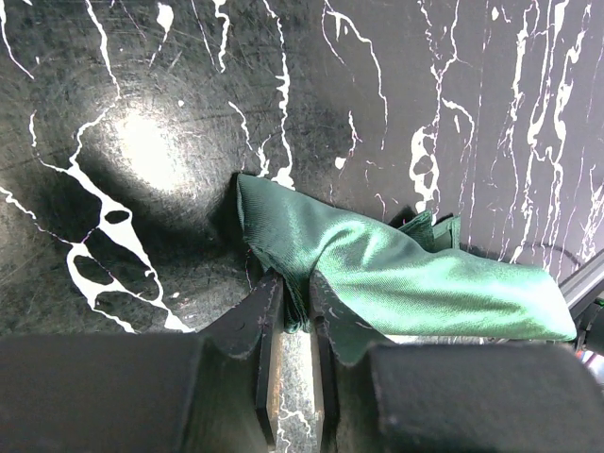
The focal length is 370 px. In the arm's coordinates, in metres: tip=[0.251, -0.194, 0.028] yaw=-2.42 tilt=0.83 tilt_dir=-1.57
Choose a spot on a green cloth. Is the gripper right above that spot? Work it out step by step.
Green cloth: pixel (410, 290)
Going straight down, the gripper lands at: (298, 277)
Offset right in the picture ≈ 0.064 m
Offset up in the picture ≈ -0.020 m
Picture right, in the arm's axes = (cos(yaw), sin(yaw)) = (cos(-2.42), sin(-2.42)) = (-0.751, -0.661)
Picture up, in the arm's axes = (-sin(yaw), cos(yaw)) = (0.661, -0.751)
Move = offset right * picture right + offset up * picture up = 0.064 * (-0.751, -0.661) + (-0.020) * (0.661, -0.751) = (-0.061, -0.027) m
Goal = tip + move = (0.251, -0.194) + (-0.061, -0.027) = (0.190, -0.221) m
Distance to move = sqrt((-0.061)^2 + (-0.027)^2) = 0.067 m
Lined up (within 0.02 m)? 0.067 >= 0.02, so no
